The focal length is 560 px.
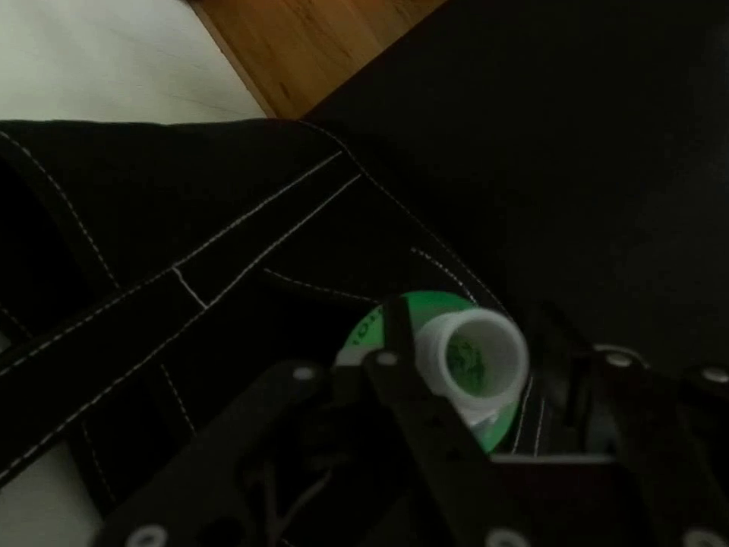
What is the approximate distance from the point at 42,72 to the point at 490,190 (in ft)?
1.41

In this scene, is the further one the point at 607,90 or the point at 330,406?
the point at 607,90

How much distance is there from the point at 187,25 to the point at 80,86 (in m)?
0.53

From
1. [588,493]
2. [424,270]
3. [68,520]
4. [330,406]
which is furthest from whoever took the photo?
[424,270]

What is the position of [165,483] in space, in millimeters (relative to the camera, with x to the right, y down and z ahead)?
(-31, 33, 87)

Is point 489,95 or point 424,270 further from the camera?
point 489,95

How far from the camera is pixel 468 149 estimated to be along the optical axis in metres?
0.60

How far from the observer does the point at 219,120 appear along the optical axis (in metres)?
0.80

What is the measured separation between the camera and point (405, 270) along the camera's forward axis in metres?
0.37

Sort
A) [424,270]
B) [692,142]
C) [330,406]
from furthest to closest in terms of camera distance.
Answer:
[692,142] → [424,270] → [330,406]

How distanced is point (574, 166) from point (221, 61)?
2.299 feet

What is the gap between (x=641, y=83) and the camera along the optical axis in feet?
1.83

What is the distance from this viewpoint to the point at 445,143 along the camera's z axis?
0.60m

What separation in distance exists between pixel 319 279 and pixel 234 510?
0.766 feet

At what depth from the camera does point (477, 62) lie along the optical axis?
585 millimetres

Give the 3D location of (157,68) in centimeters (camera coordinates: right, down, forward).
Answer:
(-25.8, -25.6, 69.7)

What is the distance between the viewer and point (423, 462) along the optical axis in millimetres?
86

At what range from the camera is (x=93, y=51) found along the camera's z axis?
0.56 meters

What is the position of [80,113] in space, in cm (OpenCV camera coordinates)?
(-23.9, -13.5, 47.0)

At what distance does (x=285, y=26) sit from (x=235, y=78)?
14.4 centimetres

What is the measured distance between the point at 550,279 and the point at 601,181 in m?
0.11

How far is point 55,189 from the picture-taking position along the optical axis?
0.751ft
